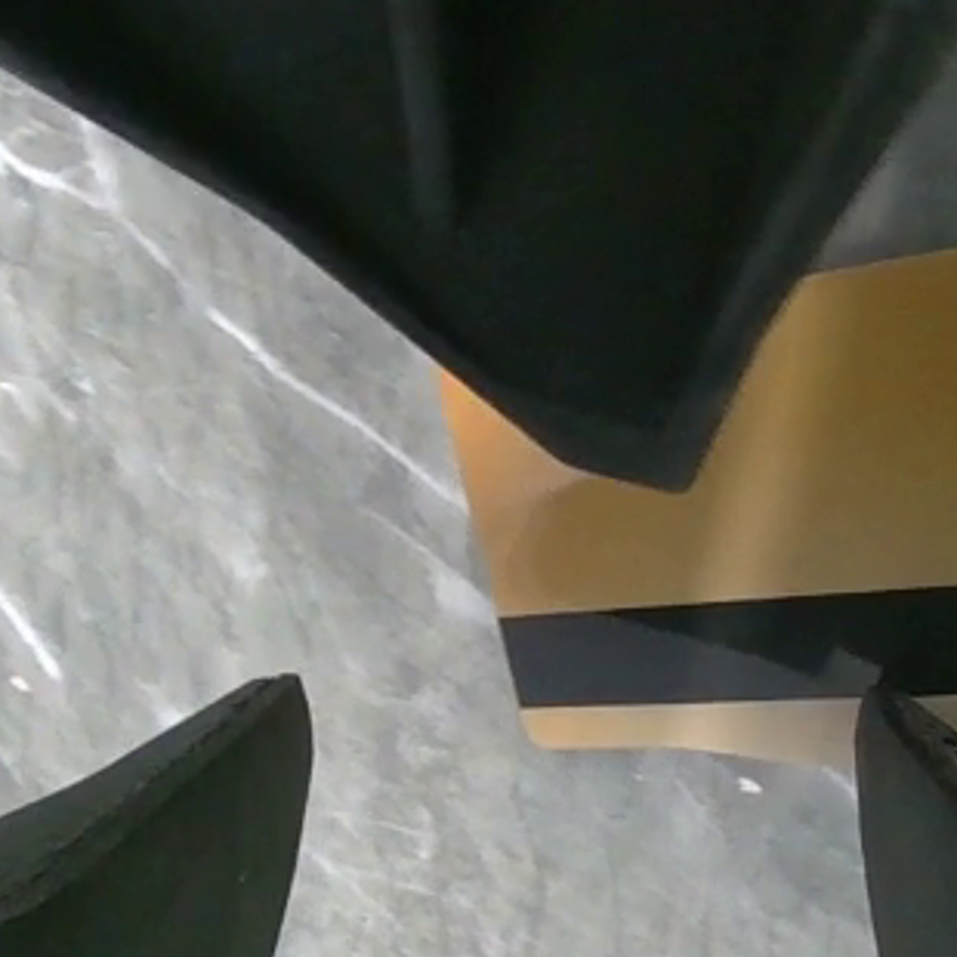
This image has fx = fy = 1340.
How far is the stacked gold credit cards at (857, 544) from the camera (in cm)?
15.8
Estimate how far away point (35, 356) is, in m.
0.21
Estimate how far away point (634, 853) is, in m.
0.19
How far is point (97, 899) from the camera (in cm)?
9.1
